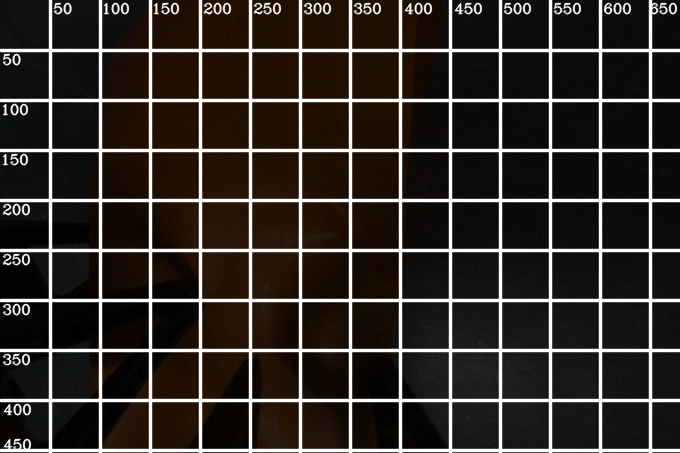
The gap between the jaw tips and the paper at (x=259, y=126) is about 74 mm.
